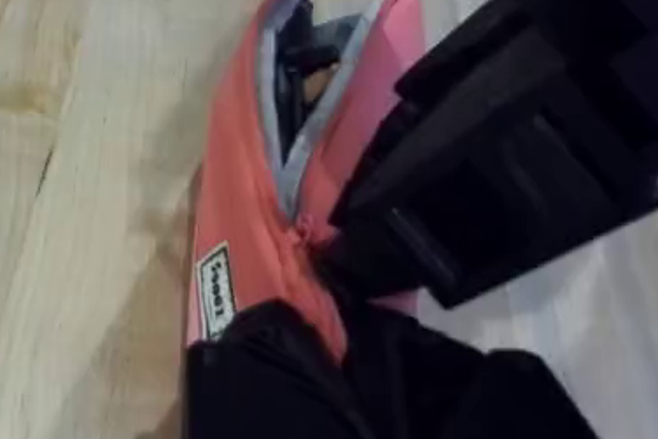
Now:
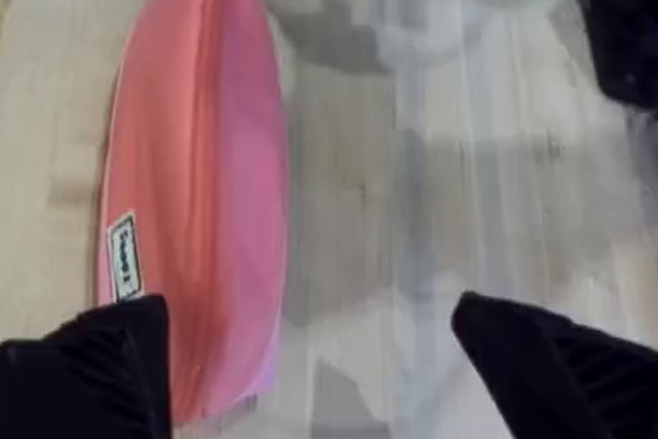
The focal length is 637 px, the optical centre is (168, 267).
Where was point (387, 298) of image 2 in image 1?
[504, 316]
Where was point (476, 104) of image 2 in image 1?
hidden
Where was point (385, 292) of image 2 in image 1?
[501, 310]
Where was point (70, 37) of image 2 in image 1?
[140, 69]
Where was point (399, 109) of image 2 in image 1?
hidden
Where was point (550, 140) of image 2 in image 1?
hidden
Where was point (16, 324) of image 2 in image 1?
[100, 358]
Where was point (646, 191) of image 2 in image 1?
out of view
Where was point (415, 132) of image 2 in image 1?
hidden
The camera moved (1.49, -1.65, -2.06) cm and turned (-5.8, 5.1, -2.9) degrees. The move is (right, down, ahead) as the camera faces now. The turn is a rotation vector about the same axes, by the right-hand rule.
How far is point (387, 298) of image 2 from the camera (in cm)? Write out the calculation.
Same point in image 1: (504, 316)
Lens distortion: small
Without the rotation = (504, 316) rotated by (5.8, -5.1, 2.9) degrees = (432, 266)
Parallax in x = 432 - 387 = 45 px
Pixels from centre = 432 - 168 = 264 px
Depth = (focal length * move right - pixels from centre * move ahead) / parallax = (637 * 1.49 - 264 * (-2.06)) / 45 = (949.13 - (-543.84)) / 45 = 1492.97 / 45 = 33.2 cm
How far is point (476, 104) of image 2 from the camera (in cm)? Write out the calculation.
Same point in image 1: hidden, so can't triangulate
Depth by eye ~ 39.8 cm
